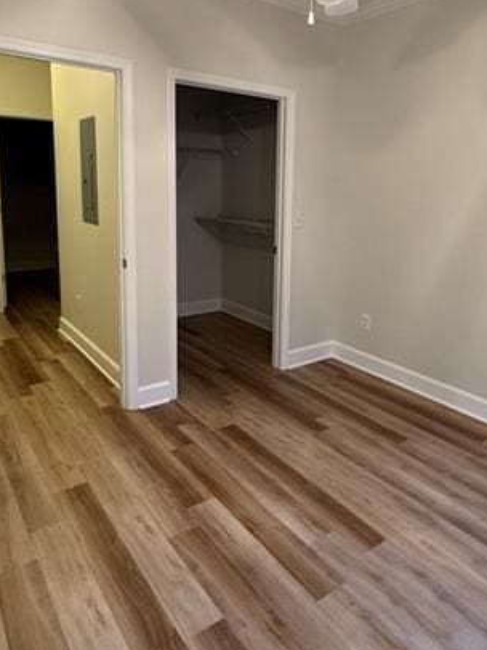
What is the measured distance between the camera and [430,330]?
3217mm

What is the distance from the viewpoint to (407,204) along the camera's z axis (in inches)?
125

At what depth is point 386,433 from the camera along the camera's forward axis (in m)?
2.93

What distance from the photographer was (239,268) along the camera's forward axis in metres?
5.36

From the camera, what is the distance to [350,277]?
12.4 feet

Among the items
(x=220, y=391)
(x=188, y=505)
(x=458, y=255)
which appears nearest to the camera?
(x=188, y=505)

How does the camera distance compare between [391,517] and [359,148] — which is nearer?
[391,517]

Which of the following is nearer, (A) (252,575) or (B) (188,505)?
(A) (252,575)

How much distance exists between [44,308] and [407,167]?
427 centimetres

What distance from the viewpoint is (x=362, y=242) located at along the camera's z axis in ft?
11.7

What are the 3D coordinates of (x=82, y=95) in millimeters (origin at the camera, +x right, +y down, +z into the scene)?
(-1159, -1706, 3541)

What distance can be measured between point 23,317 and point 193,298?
5.53 ft

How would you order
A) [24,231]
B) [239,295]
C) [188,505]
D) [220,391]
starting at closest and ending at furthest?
[188,505], [220,391], [239,295], [24,231]

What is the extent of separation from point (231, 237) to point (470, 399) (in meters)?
3.14

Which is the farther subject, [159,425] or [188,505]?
[159,425]

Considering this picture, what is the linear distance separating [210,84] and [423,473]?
101 inches

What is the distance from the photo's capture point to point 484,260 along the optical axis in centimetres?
278

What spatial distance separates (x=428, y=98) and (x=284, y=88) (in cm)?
100

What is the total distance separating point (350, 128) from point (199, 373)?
2.18 meters

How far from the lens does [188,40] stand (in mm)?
2803

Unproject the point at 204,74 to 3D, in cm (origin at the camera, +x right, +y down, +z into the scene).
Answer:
(-24, -157, 289)

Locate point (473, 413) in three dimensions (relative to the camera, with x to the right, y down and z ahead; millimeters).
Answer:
(1462, 536, 3055)

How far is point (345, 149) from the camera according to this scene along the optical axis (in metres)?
3.54
